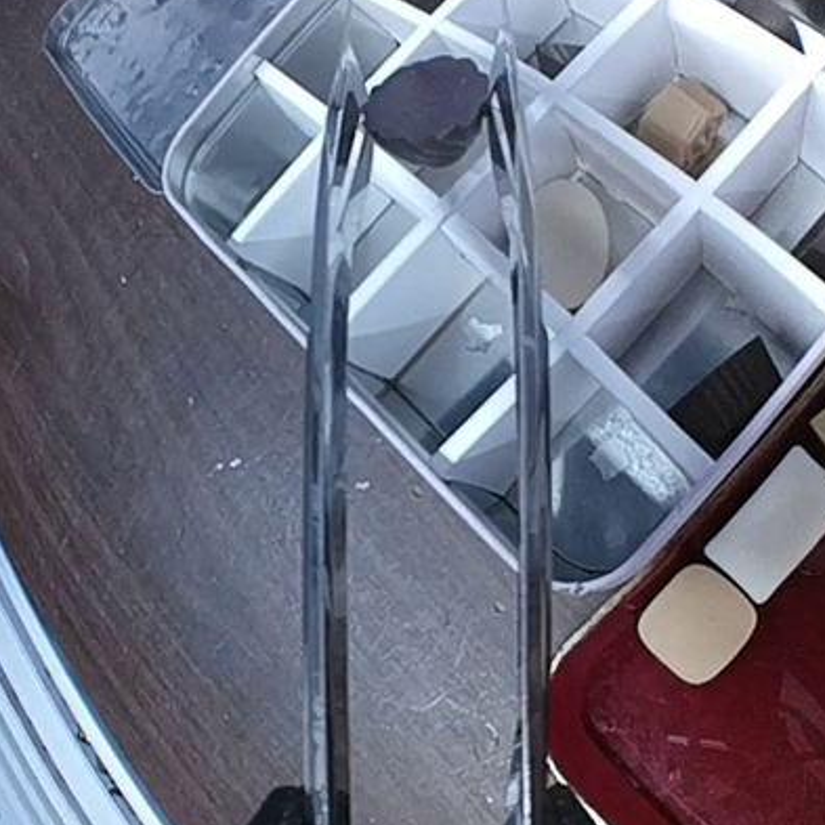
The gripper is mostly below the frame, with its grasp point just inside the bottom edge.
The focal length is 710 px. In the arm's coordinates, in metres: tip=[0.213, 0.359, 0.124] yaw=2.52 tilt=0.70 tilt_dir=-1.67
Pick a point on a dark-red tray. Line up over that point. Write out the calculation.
Dark-red tray: pixel (817, 796)
Where the gripper would land: (559, 697)
Offset right in the image ≈ 0.073 m
Offset up in the image ≈ -0.035 m
Image right, in the arm's axes = (cos(yaw), sin(yaw)) = (cos(2.52), sin(2.52)) = (-0.813, 0.582)
Image up, in the arm's axes = (-sin(yaw), cos(yaw)) = (-0.582, -0.813)
Move = offset right × image right + offset up × image up = 0.073 × (-0.813, 0.582) + (-0.035) × (-0.582, -0.813) = (-0.039, 0.071) m
New position = tip + move = (0.213, 0.359) + (-0.039, 0.071) = (0.174, 0.430) m
Length of the move = √((-0.039)² + 0.071²) = 0.081 m
Lined up to begin with (within 0.02 m)? 0.081 ≥ 0.02, so no
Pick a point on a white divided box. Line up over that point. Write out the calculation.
White divided box: pixel (706, 278)
Where the gripper would land: (559, 697)
Offset right in the image ≈ 0.047 m
Offset up in the image ≈ 0.111 m
Image right, in the arm's axes = (cos(yaw), sin(yaw)) = (cos(2.52), sin(2.52)) = (-0.813, 0.582)
Image up, in the arm's axes = (-sin(yaw), cos(yaw)) = (-0.582, -0.813)
Move = offset right × image right + offset up × image up = 0.047 × (-0.813, 0.582) + 0.111 × (-0.582, -0.813) = (-0.103, -0.063) m
New position = tip + move = (0.213, 0.359) + (-0.103, -0.063) = (0.110, 0.296) m
Length of the move = √((-0.103)² + (-0.063)²) = 0.121 m
Lined up to begin with (within 0.02 m)? 0.121 ≥ 0.02, so no
